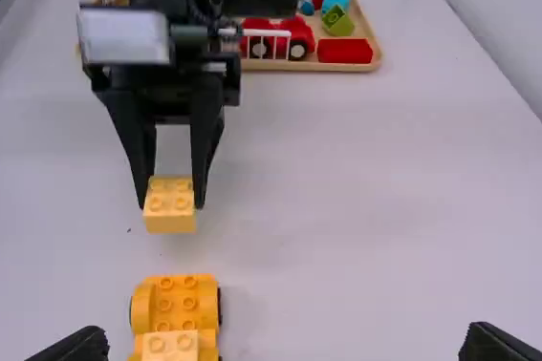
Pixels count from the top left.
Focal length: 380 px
**Question:** I'd like the distance from the camera to the green block at (338, 21). No need to be exact.
**Answer:** Approximately 51 cm.

**Question:** Say the depth of the red block at (346, 53). No need to be exact.
**Answer:** Approximately 46 cm.

**Question:** How long is the red block at (346, 53) please? No need to be exact.
**Answer:** Approximately 7 cm.

